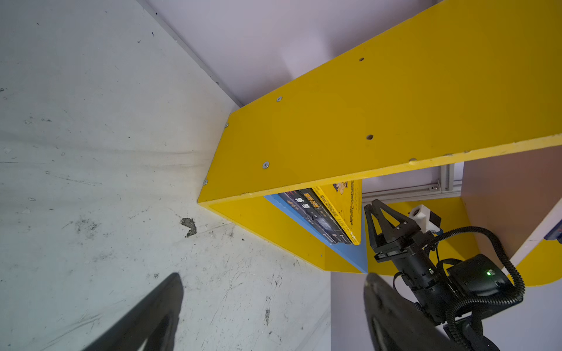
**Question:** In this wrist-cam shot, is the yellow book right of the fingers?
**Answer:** yes

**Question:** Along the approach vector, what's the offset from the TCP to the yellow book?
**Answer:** 20.6 centimetres

